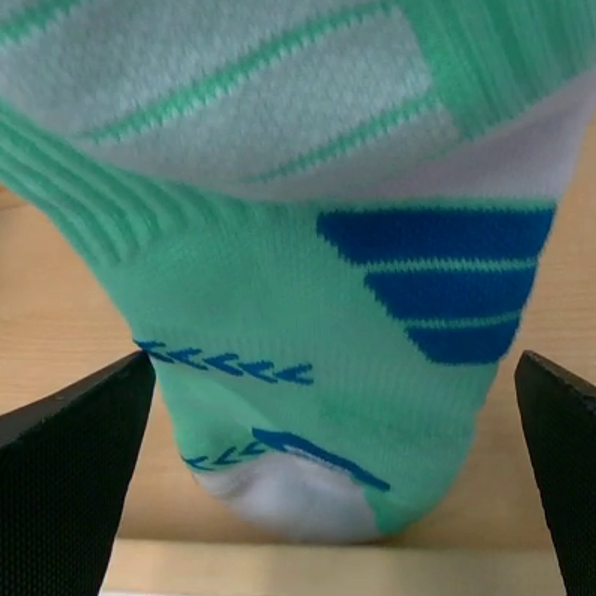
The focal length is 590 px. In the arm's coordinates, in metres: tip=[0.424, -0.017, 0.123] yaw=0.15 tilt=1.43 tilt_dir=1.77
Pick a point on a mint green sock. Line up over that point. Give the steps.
Mint green sock: at (296, 131)
Where the gripper would land: (333, 365)
Error right in the picture: about 0.025 m (as if seen from straight overhead; perspective puts the point's pixel left of the landing spot)
Error up in the picture: about -0.009 m (as if seen from straight overhead; perspective puts the point's pixel above the landing spot)
Picture right, in the arm's axes = (cos(yaw), sin(yaw)) = (cos(0.15), sin(0.15)) = (0.989, 0.149)
Picture up, in the arm's axes = (-sin(yaw), cos(yaw)) = (-0.149, 0.989)
Move = error right * picture right + error up * picture up = 0.025 * (0.989, 0.149) + (-0.009) * (-0.149, 0.989) = (0.026, -0.005) m
New position = tip + move = (0.424, -0.017) + (0.026, -0.005) = (0.450, -0.022) m
Length of the move = sqrt(0.026^2 + (-0.005)^2) = 0.026 m
Lined up before the move (within 0.02 m)? 0.026 >= 0.02, so no
